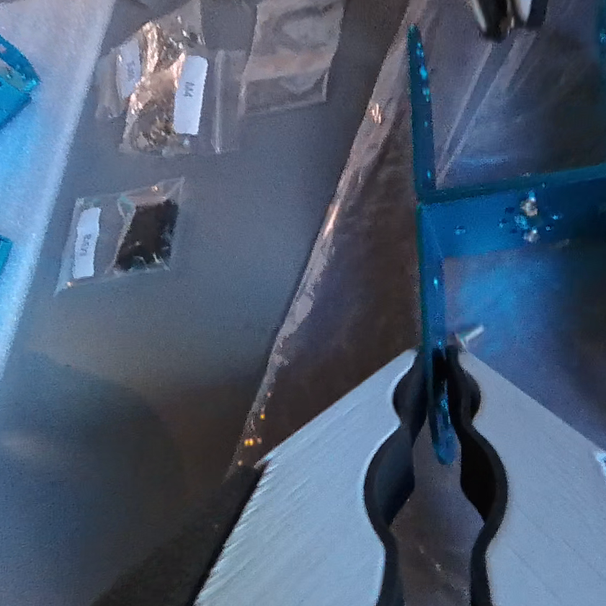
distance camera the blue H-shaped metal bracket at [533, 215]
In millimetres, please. 149 mm
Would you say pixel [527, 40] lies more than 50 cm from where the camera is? No
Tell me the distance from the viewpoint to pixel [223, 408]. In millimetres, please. 199 mm
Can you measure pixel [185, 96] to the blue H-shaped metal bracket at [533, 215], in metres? 0.160 m
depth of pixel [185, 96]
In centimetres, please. 26.1 cm
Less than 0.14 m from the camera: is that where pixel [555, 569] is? Yes
